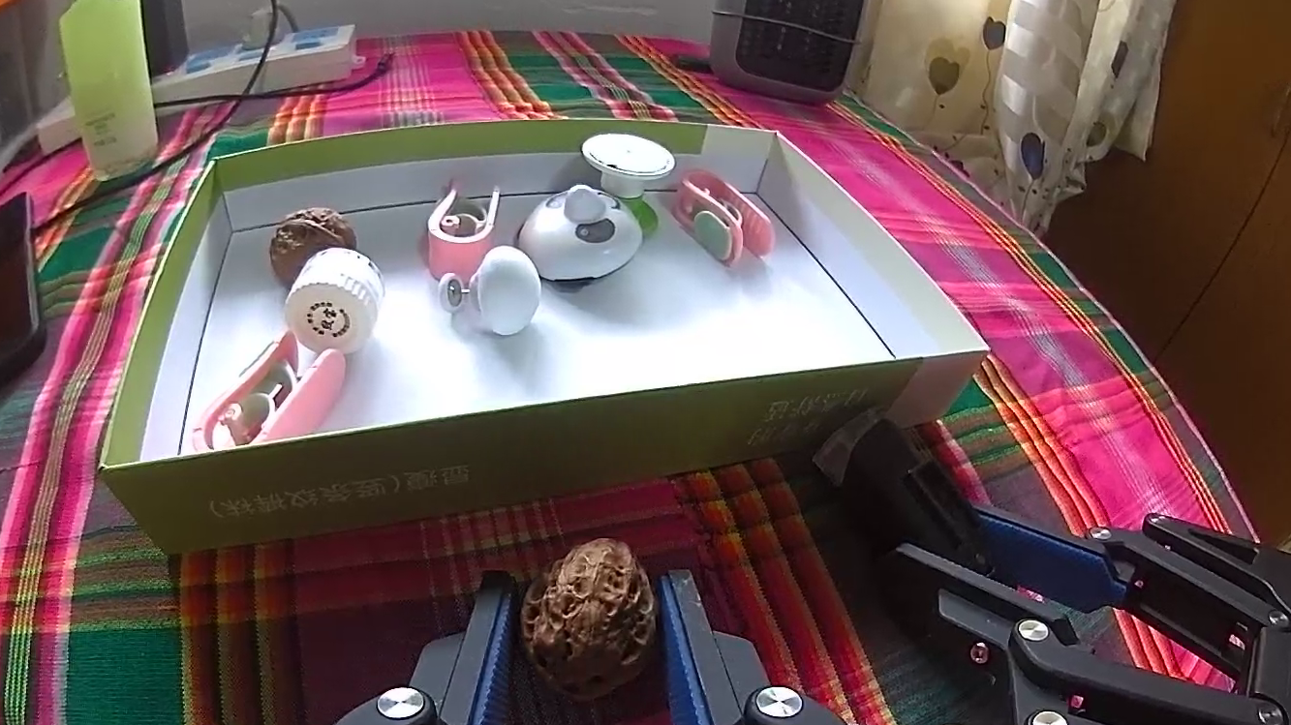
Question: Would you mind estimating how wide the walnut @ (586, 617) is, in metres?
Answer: 0.026m

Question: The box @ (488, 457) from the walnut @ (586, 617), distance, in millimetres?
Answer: 41mm

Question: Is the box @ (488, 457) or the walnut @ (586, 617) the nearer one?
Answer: the walnut

